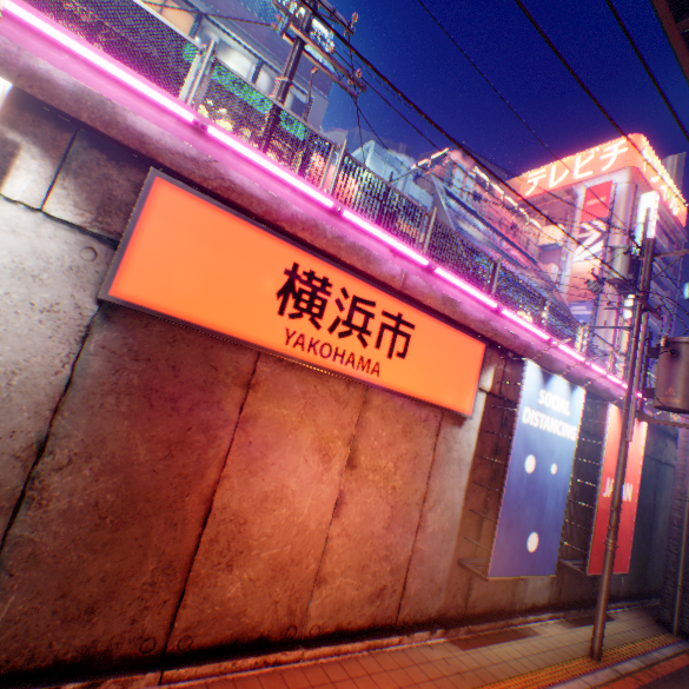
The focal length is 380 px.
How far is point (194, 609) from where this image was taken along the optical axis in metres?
4.99

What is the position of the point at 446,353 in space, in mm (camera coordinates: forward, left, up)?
(7333, -2003, -167)

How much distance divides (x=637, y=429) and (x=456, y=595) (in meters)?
7.74

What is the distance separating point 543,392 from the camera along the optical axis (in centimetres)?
832

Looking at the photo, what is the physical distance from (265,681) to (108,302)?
17.3 ft

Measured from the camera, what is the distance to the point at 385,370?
6.49m

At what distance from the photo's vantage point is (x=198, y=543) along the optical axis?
197 inches

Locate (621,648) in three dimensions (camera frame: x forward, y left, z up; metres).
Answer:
(9.11, -6.56, -7.16)

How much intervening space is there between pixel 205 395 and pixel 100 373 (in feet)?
3.96

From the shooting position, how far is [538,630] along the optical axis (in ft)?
29.1

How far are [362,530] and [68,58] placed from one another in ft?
25.2

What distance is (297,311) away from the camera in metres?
5.52

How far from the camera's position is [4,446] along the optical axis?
389 cm

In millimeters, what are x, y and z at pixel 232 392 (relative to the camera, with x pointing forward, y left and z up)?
(5189, 1525, -649)

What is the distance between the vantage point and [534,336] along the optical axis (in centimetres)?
987

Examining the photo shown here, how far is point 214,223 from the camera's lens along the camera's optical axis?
190 inches

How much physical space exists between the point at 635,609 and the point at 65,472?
16353mm

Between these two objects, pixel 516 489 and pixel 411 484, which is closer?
pixel 411 484

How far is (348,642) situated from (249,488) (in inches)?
127

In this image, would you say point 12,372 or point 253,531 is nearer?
point 12,372

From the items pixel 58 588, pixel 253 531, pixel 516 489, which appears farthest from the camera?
pixel 516 489

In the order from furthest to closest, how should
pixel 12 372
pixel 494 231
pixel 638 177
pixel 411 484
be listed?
1. pixel 638 177
2. pixel 494 231
3. pixel 411 484
4. pixel 12 372

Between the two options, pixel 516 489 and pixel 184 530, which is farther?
pixel 516 489
